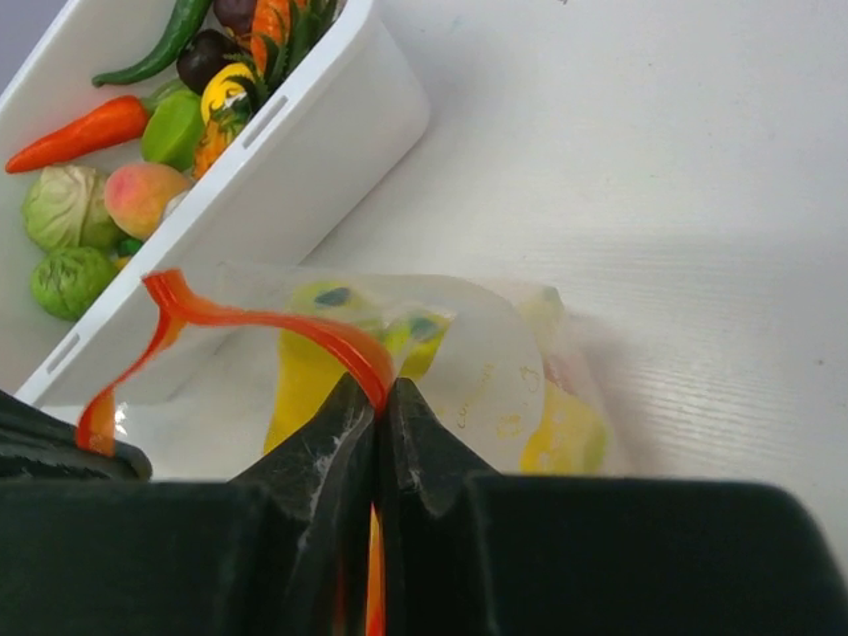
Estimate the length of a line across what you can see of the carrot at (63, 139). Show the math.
Real size ~ 13.7 cm
Edges: (12, 156), (148, 111)
Apparent size = sqrt((148 - 12)**2 + (156 - 111)**2) = 143 px
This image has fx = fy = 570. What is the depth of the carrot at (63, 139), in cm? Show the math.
Distance = focal length * real size / apparent size = 570 * 13.7 / 143 = 54.6 cm
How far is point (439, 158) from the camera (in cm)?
44.0
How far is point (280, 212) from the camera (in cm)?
40.4
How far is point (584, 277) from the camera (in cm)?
36.3
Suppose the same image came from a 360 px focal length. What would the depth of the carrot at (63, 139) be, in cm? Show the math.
Distance = focal length * real size / apparent size = 360 * 13.7 / 143 = 34.5 cm
